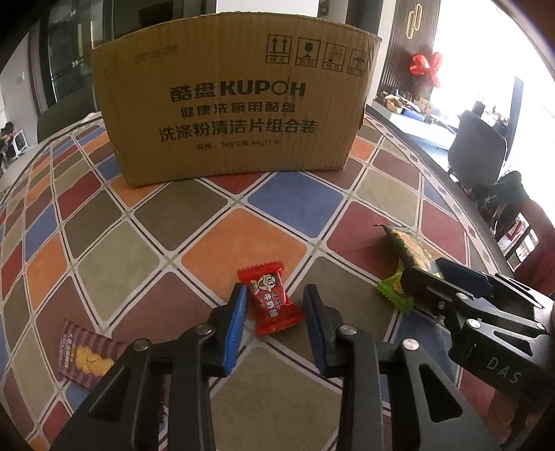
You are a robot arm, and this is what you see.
Operator: Now determine: point (179, 80) or point (256, 124), which is farther from the camera?
Robot: point (256, 124)
Operator: Estimate the distance between the camera and point (124, 243). In centimeters, please. Just the number.
Robot: 14.3
Operator: How far is point (407, 128) from where the picture was taken, in centimeters? Just the number.
Robot: 183.4
Operator: Point (112, 135) vs point (419, 153), which is nearer the lens?
Robot: point (112, 135)
